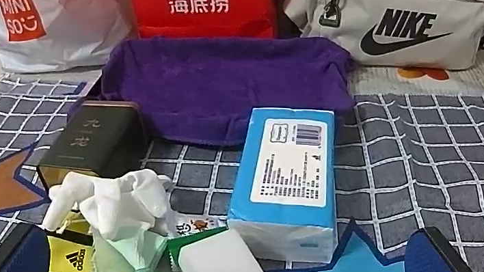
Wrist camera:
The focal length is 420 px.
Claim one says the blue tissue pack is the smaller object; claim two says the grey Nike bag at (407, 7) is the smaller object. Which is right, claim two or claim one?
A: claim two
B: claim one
B: claim one
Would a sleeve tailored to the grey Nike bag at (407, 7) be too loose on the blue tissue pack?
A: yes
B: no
A: yes
